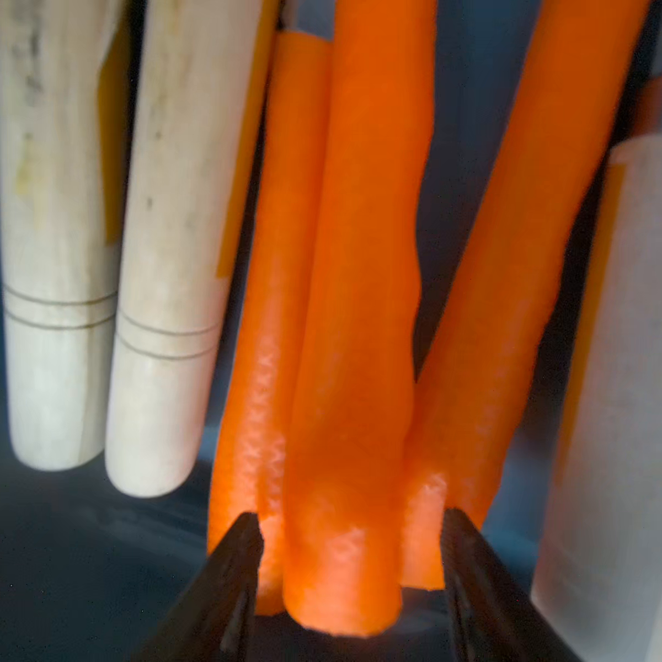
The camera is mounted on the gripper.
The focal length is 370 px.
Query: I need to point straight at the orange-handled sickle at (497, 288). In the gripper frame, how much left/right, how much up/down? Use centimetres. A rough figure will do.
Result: 3 right and 6 up
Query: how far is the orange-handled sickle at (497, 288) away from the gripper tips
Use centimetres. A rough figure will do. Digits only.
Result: 7
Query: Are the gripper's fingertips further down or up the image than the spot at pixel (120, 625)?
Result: up
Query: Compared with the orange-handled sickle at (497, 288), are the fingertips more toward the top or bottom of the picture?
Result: bottom
